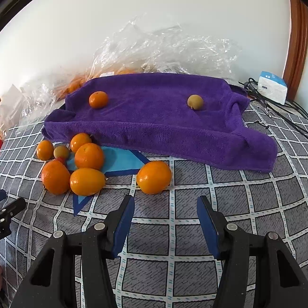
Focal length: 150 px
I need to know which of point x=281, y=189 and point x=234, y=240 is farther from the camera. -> point x=281, y=189
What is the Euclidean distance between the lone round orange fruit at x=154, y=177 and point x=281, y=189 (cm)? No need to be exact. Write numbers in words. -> fifteen centimetres
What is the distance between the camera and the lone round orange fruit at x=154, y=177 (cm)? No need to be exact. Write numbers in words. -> fourteen centimetres
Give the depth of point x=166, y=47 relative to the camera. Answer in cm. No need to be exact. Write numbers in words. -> thirty-three centimetres
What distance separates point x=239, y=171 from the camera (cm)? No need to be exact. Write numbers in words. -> fifteen centimetres
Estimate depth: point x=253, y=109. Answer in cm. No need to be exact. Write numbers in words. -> twenty-three centimetres
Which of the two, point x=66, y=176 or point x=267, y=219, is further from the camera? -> point x=66, y=176
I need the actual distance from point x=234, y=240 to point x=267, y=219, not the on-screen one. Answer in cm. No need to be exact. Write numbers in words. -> ten centimetres
